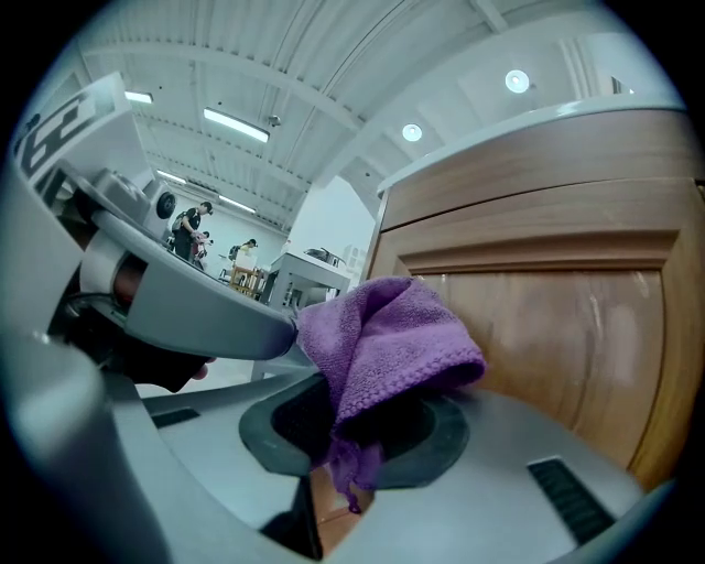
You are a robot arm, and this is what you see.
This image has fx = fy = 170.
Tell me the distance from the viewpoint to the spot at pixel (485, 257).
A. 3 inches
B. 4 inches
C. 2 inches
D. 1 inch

B

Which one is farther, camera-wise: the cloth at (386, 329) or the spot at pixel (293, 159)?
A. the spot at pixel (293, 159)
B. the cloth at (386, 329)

A

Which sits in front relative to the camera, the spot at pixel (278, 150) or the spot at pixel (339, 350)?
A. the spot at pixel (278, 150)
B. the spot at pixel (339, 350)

B

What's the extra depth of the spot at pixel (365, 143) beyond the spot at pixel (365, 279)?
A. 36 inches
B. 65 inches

B

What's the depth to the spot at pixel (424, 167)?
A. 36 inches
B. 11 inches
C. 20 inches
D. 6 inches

D

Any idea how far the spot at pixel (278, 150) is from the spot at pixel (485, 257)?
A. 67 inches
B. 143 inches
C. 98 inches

B

